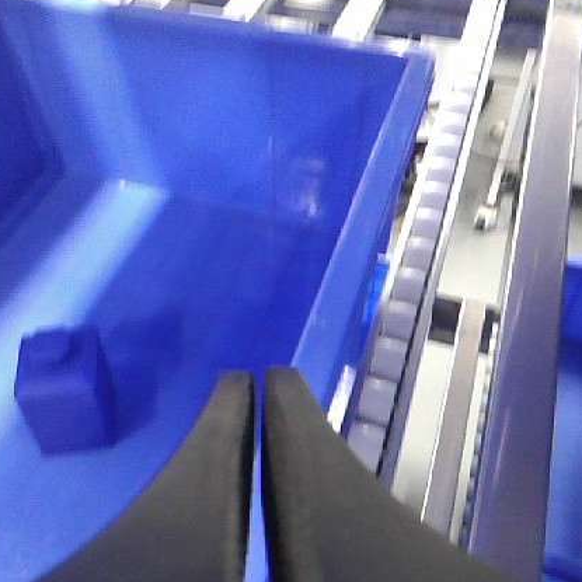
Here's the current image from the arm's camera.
For the blue box at (62, 383) to get to the blue plastic bin at (171, 180), it must be dragged across the image to the right.
The way the blue plastic bin at (171, 180) must go, vertically in the frame, to land at the blue box at (62, 383) is down.
the blue box at (62, 383) is the destination; in depth from the camera, the blue plastic bin at (171, 180) goes closer
